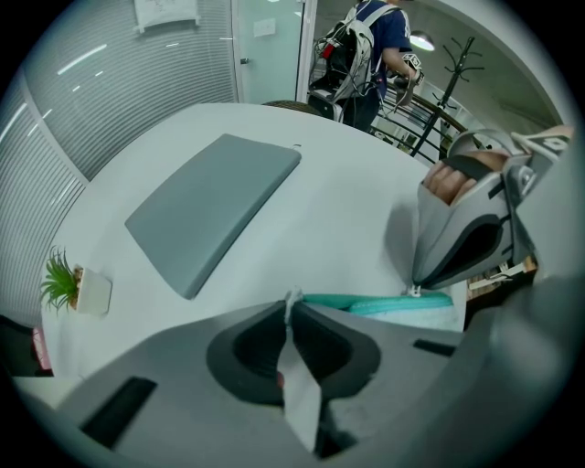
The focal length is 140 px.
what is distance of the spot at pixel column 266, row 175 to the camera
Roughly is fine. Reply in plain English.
15 centimeters, roughly.
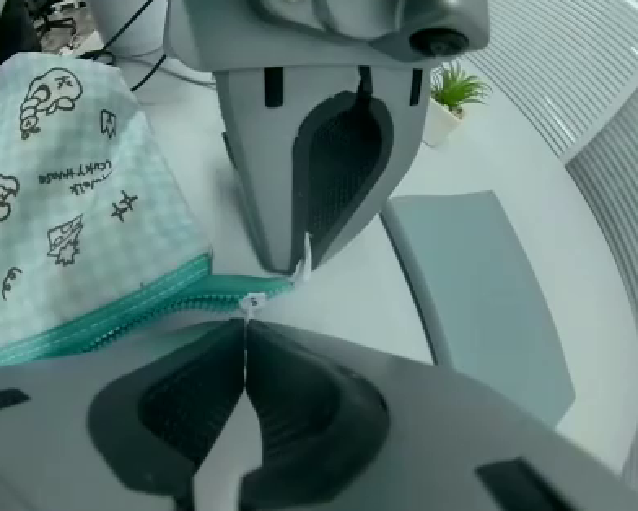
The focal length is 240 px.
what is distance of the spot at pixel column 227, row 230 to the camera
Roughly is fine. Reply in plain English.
14 centimeters, roughly.
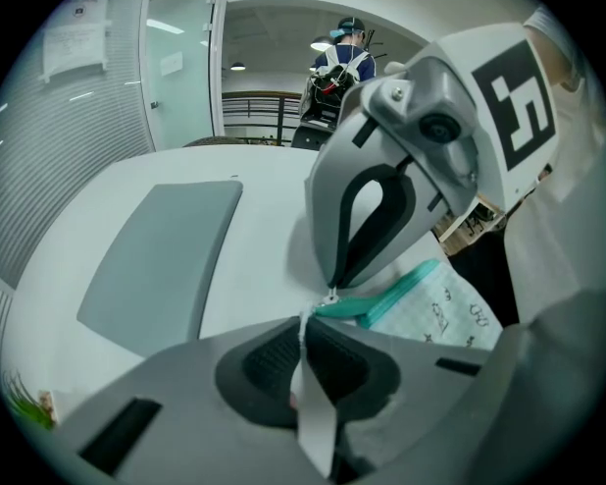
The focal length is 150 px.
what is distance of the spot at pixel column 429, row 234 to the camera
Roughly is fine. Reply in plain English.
20 centimeters, roughly.
